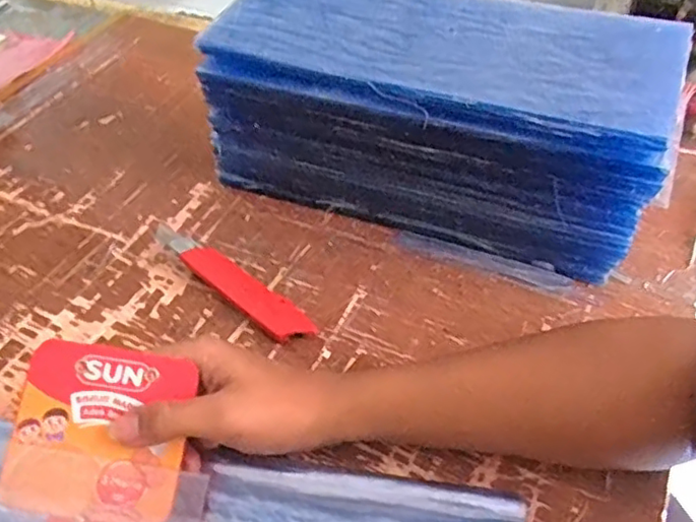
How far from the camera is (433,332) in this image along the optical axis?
501mm

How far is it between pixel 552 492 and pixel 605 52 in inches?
12.80

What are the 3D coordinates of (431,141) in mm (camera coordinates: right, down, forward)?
(65, -93, 482)

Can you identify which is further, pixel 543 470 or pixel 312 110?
pixel 312 110

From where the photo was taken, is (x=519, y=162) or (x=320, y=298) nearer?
(x=519, y=162)

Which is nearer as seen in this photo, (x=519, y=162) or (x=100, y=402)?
(x=100, y=402)

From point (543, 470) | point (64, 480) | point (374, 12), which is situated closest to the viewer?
point (64, 480)

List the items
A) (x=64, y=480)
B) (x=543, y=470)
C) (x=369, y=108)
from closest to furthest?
(x=64, y=480) → (x=543, y=470) → (x=369, y=108)

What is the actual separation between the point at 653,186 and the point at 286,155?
1.002 feet

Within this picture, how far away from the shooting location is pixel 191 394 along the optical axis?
15.30 inches

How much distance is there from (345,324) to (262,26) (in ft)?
0.86

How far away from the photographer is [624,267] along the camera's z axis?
0.53m

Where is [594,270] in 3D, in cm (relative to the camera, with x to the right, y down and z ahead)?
(20.6, 0.8, 51.1)

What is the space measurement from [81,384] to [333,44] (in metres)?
0.32

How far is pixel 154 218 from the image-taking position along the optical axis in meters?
0.60

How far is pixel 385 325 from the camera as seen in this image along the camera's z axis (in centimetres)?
50.8

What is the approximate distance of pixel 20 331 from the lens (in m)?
0.52

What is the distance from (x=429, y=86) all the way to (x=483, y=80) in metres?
0.04

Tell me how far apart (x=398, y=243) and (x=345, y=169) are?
0.269 feet

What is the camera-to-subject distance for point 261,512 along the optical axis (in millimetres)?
401

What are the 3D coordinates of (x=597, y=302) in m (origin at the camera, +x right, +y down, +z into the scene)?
(0.209, 0.034, 0.513)

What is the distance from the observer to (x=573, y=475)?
41.9cm

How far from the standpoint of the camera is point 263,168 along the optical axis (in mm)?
585
